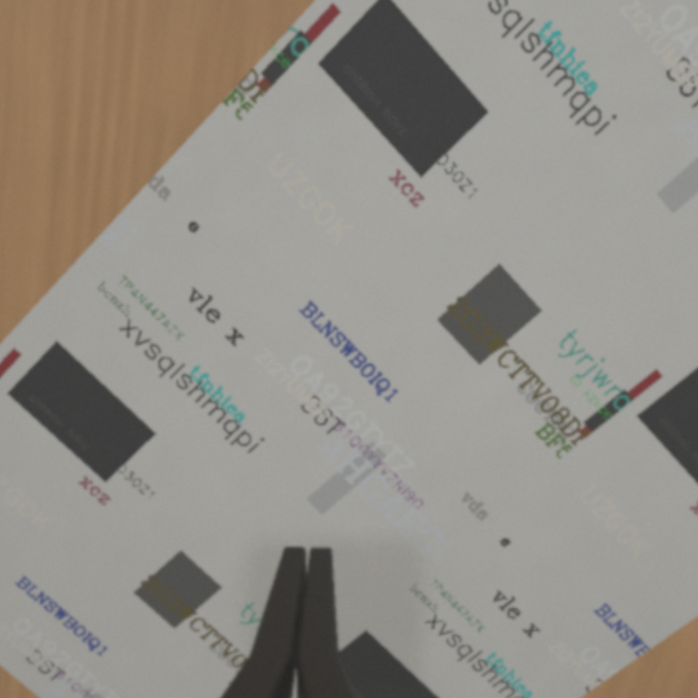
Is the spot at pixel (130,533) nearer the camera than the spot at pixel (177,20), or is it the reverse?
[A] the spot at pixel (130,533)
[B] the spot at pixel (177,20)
B
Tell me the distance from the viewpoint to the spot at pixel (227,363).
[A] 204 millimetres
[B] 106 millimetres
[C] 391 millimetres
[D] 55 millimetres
A
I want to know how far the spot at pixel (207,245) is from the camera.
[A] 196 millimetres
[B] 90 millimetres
A
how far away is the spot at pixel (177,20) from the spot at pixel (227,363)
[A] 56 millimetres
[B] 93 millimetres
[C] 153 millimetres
B
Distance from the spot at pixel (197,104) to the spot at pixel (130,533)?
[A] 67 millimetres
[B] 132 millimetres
B
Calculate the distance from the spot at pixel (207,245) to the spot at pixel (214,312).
19 millimetres
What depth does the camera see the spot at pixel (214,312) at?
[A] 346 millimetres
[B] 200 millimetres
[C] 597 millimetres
B
